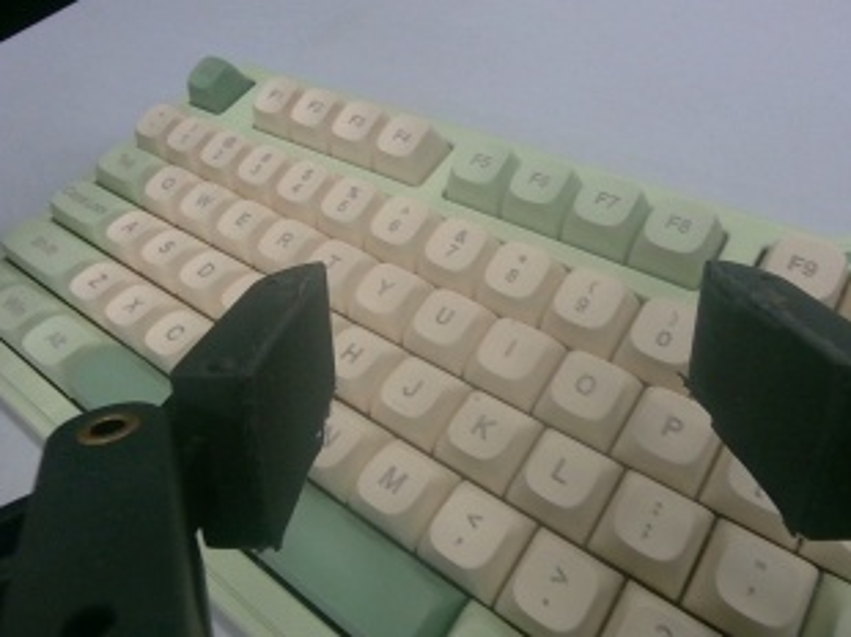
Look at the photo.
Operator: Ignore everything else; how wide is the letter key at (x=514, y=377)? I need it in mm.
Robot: 17
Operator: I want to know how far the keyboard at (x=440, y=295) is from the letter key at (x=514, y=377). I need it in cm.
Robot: 3.0
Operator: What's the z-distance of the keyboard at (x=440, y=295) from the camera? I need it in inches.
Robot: 5.8
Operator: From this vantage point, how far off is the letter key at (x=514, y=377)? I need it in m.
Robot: 0.131
